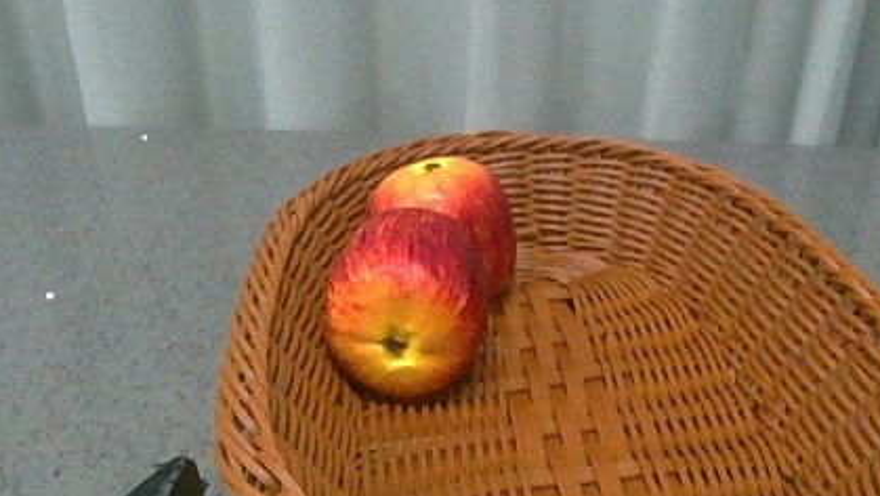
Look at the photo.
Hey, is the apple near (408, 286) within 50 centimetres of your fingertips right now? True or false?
True.
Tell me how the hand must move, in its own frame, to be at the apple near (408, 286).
3.0 centimetres to the left, 8.3 centimetres down, 19.3 centimetres forward.
